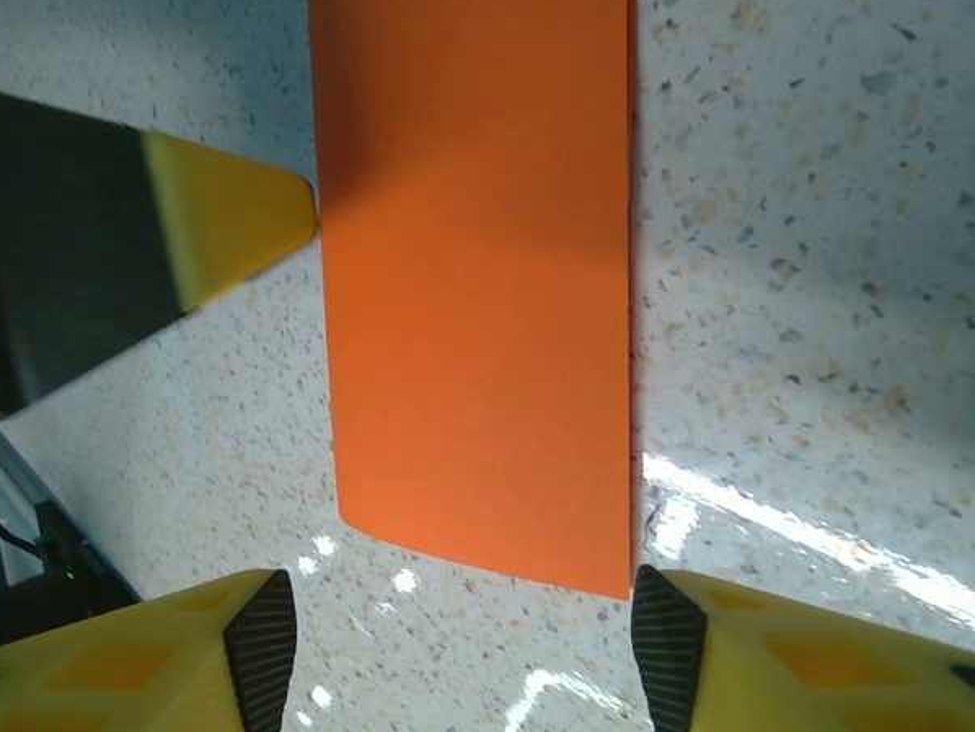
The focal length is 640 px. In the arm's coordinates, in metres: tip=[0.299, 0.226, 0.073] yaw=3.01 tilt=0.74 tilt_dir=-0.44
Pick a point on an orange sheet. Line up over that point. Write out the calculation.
Orange sheet: pixel (473, 95)
Going straight down, the gripper lands at: (659, 461)
Offset right in the image ≈ -0.051 m
Offset up in the image ≈ 0.080 m
Image right, in the arm's axes = (cos(yaw), sin(yaw)) = (cos(3.01), sin(3.01)) = (-0.991, 0.131)
Image up, in the arm's axes = (-sin(yaw), cos(yaw)) = (-0.131, -0.991)
Move = offset right · image right + offset up · image up = -0.051 · (-0.991, 0.131) + 0.080 · (-0.131, -0.991) = (0.040, -0.086) m
New position = tip + move = (0.299, 0.226) + (0.040, -0.086) = (0.339, 0.140) m
Distance to move = √(0.040² + (-0.086)²) = 0.095 m
Lined up to begin with (within 0.02 m)? 0.095 ≥ 0.02, so no
